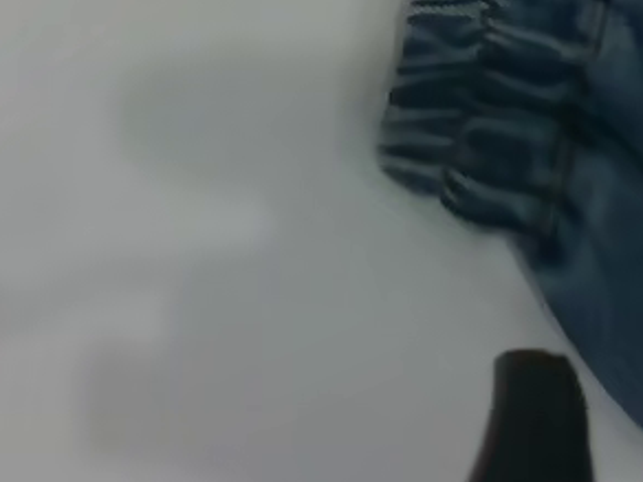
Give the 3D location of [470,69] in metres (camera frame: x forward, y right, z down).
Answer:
(0.258, 0.029, -0.033)

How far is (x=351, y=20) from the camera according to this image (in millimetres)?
286

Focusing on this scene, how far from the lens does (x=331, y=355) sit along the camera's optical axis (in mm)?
283

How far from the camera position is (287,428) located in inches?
11.07

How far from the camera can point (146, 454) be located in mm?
281

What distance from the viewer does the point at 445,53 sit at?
0.845 ft

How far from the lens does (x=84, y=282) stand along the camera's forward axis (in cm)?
28.3

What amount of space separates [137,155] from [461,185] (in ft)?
0.228

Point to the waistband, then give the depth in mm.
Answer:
(503, 29), 255 mm

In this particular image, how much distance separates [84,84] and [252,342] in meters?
0.064

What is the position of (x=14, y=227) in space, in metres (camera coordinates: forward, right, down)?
(0.283, -0.063, -0.003)

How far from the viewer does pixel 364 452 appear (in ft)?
0.922

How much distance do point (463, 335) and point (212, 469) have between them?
5.8cm

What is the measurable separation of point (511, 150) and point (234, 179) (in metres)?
0.060

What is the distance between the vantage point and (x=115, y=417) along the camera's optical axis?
281 millimetres
